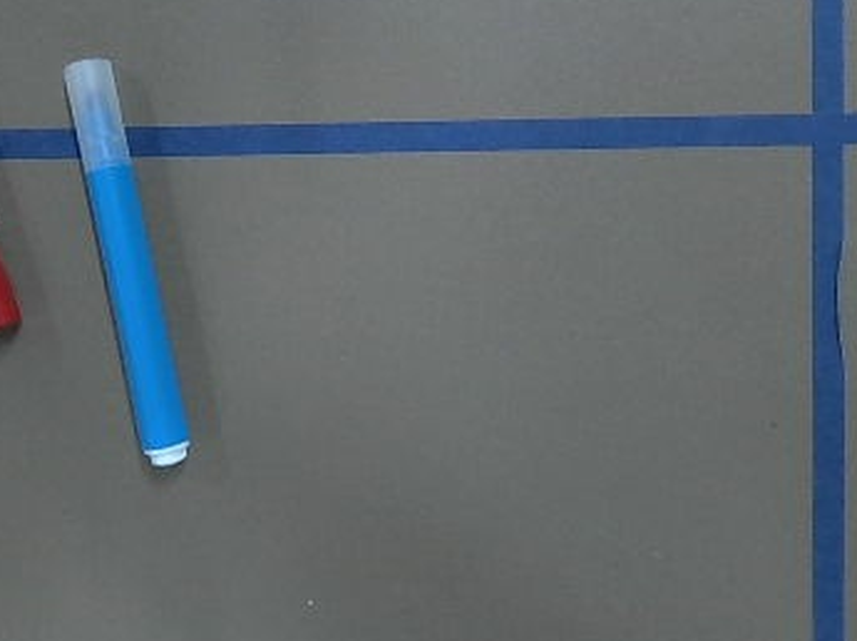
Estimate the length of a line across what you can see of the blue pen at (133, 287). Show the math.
Real size ≈ 13.4 cm
Edge pixels: (86, 60), (170, 466)
Size in the image = √((170 − 86)² + (466 − 60)²) = 415 px
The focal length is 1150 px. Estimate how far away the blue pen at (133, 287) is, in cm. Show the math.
Distance = focal length × real size ÷ size in the image = 1150 × 13.4 ÷ 415 = 37.1 cm
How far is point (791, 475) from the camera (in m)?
0.37
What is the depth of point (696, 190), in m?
0.37
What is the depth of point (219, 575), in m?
0.38
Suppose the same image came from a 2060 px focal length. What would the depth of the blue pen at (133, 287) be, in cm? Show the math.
Distance = focal length × real size ÷ size in the image = 2060 × 13.4 ÷ 415 = 66.5 cm
